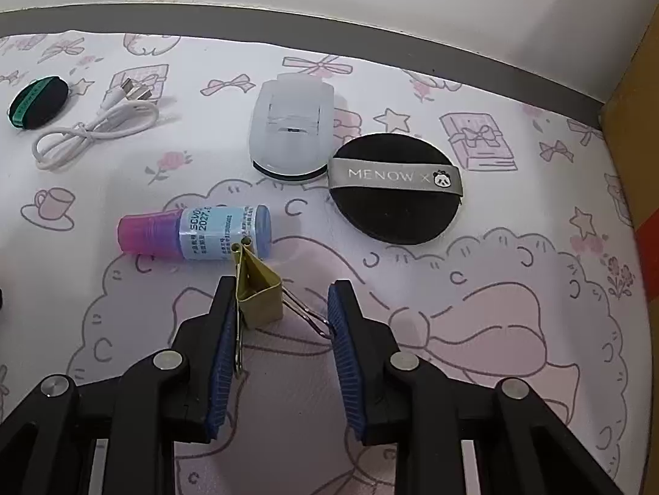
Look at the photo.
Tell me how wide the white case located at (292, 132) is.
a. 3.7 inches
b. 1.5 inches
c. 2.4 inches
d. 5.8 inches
b
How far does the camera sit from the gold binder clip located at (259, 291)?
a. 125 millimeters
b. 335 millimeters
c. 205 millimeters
a
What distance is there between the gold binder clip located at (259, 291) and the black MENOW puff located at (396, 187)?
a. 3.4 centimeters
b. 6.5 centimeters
b
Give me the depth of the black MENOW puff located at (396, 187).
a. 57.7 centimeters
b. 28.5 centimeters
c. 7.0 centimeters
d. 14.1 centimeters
d
